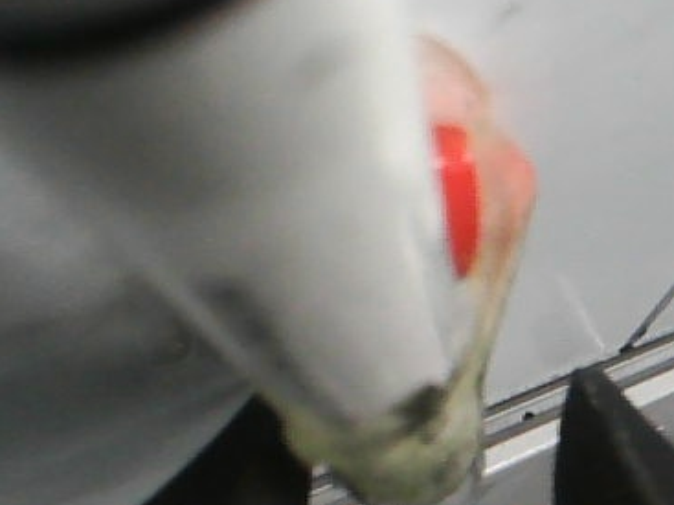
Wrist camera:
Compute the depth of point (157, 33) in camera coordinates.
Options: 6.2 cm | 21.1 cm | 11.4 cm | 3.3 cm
6.2 cm
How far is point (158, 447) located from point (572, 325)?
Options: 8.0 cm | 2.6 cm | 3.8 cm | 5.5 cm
8.0 cm
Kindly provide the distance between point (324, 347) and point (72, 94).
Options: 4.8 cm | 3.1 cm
3.1 cm
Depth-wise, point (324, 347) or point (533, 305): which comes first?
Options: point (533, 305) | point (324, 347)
point (324, 347)
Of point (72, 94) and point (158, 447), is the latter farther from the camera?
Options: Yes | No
Yes
